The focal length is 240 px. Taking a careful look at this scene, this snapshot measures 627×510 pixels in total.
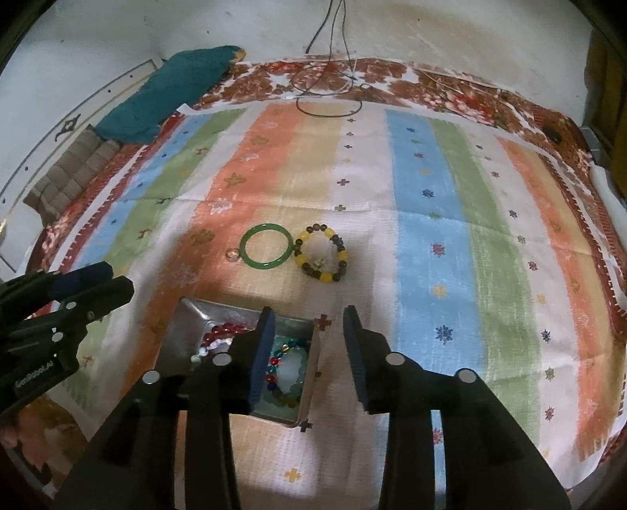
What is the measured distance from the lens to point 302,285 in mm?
289

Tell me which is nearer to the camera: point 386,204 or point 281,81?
point 386,204

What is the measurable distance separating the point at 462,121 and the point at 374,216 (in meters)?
0.519

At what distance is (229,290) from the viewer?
0.944ft

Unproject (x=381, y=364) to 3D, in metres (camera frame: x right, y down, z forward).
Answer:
(0.024, 0.039, 0.078)

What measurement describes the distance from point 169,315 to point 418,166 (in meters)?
0.470

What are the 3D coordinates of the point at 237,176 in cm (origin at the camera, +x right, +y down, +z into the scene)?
(-13.7, -14.1, 40.9)

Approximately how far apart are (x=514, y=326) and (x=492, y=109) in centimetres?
76.0

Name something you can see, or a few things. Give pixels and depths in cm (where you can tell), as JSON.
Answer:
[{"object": "multicoloured bead bracelet", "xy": [280, 363]}, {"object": "metal tin", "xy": [188, 318], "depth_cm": 22.5}]

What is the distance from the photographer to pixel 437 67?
633 millimetres

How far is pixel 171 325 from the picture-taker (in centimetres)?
20.1

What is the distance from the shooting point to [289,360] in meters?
0.234

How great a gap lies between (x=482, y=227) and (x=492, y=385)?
23.9cm

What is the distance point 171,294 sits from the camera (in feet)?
0.913

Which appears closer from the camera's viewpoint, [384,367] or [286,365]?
[384,367]

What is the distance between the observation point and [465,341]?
0.228 meters

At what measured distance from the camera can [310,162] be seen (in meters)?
0.418

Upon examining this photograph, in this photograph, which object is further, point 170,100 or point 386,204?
point 170,100
